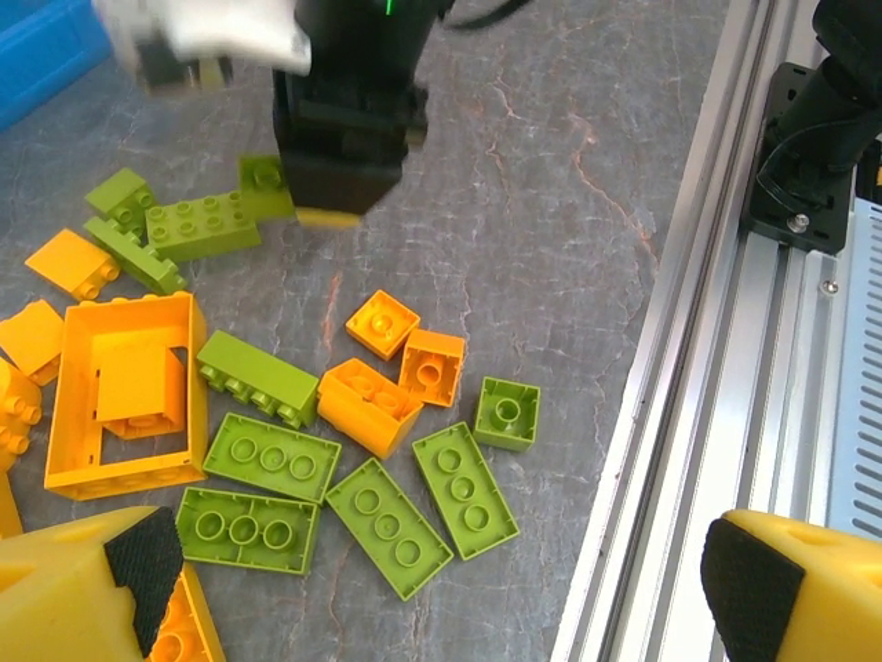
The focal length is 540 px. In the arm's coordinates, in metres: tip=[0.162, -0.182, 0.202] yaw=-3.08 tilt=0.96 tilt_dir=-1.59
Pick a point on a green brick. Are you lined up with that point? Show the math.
Green brick: at (387, 524)
Going straight down, the gripper lands at: (406, 594)
Gap right in the image: about -0.010 m
Gap up in the image: about 0.032 m
Image right, in the arm's axes = (cos(yaw), sin(yaw)) = (cos(-3.08), sin(-3.08)) = (-0.998, -0.062)
Image up, in the arm's axes = (-sin(yaw), cos(yaw)) = (0.062, -0.998)
Move = gap right * image right + gap up * image up = -0.010 * (-0.998, -0.062) + 0.032 * (0.062, -0.998) = (0.012, -0.031) m
New position = tip + move = (0.162, -0.182) + (0.012, -0.031) = (0.174, -0.213) m
Distance to move = sqrt(0.012^2 + (-0.031)^2) = 0.033 m
Lined up (within 0.02 m)? 0.033 >= 0.02, so no
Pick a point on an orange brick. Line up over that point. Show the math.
Orange brick: at (433, 355)
Going straight down, the gripper lands at: (406, 594)
Gap right in the image: about 0.012 m
Gap up in the image: about 0.120 m
Image right, in the arm's axes = (cos(yaw), sin(yaw)) = (cos(-3.08), sin(-3.08)) = (-0.998, -0.062)
Image up, in the arm's axes = (-sin(yaw), cos(yaw)) = (0.062, -0.998)
Move = gap right * image right + gap up * image up = 0.012 * (-0.998, -0.062) + 0.120 * (0.062, -0.998) = (-0.005, -0.121) m
New position = tip + move = (0.162, -0.182) + (-0.005, -0.121) = (0.157, -0.303) m
Distance to move = sqrt((-0.005)^2 + (-0.121)^2) = 0.121 m
Lined up before moving (within 0.02 m)? 0.121 >= 0.02, so no
